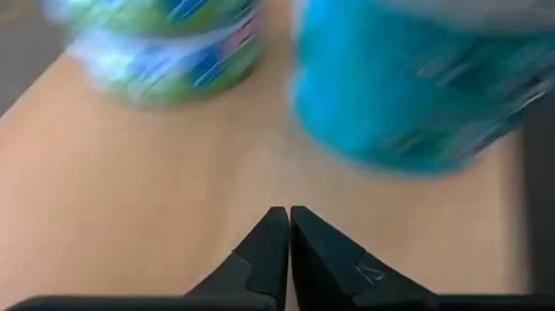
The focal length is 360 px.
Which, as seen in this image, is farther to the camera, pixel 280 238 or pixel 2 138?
pixel 2 138

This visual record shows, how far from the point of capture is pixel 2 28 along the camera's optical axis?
1.661 meters

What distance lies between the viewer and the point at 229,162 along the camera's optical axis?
0.490 ft

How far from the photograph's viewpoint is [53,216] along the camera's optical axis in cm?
12.9

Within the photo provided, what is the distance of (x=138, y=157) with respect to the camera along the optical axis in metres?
0.147

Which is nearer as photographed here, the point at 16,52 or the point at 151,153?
the point at 151,153

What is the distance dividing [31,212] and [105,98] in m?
0.060

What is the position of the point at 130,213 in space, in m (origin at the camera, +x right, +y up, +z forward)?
(-0.056, -0.022, 0.133)

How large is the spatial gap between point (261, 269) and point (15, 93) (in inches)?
69.38

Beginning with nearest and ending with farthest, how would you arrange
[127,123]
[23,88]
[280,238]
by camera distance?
1. [280,238]
2. [127,123]
3. [23,88]

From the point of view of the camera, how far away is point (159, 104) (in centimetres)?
16.1

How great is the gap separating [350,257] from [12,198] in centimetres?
13.0

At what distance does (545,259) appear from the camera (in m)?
0.263

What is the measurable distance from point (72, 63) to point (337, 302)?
0.170 m

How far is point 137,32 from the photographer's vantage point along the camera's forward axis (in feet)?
0.429

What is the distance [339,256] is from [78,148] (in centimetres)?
12.4

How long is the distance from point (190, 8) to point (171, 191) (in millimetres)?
69

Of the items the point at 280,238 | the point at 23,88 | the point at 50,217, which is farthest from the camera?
the point at 23,88

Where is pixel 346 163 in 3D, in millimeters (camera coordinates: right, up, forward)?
(29, -4, 154)

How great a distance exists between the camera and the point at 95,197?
13.5 cm

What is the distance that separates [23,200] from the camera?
131 mm

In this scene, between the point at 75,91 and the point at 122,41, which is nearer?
the point at 122,41

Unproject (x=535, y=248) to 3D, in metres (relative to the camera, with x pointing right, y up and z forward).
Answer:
(0.185, -0.067, 0.268)
